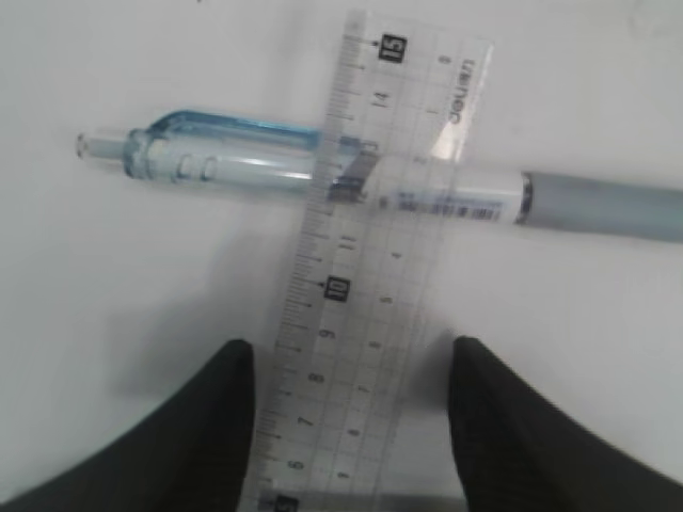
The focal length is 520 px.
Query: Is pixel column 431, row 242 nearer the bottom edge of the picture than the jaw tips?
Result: no
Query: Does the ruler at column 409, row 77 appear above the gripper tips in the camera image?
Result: yes
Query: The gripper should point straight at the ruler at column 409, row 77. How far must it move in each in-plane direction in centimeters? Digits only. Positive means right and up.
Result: (1.1, 6.5)
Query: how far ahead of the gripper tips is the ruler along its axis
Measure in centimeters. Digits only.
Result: 1.0
